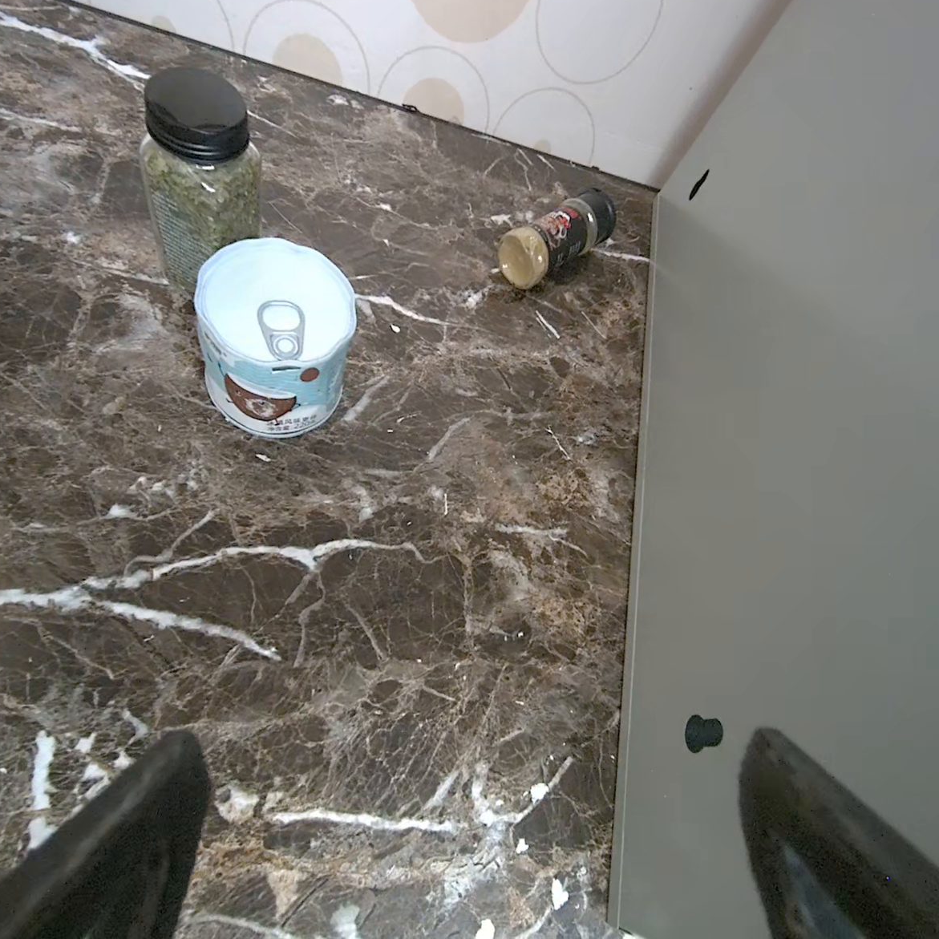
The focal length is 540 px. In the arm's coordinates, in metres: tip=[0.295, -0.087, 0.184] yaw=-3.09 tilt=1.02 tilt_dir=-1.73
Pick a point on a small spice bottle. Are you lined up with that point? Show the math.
Small spice bottle: at (201, 162)
Spot straight below the gripper: (338, 783)
Offset right in the picture ≈ -0.098 m
Offset up in the picture ≈ 0.228 m
Picture right, in the arm's axes = (cos(yaw), sin(yaw)) = (cos(-3.09), sin(-3.09)) = (-0.999, -0.052)
Picture up, in the arm's axes = (-sin(yaw), cos(yaw)) = (0.052, -0.999)
Move = offset right × picture right + offset up × picture up = -0.098 × (-0.999, -0.052) + 0.228 × (0.052, -0.999) = (0.110, -0.223) m
Target = tip + move = (0.295, -0.087) + (0.110, -0.223) = (0.405, -0.310) m
Length of the move = √(0.110² + (-0.223)²) = 0.249 m
Lined up (within 0.02 m)? 0.249 ≥ 0.02, so no
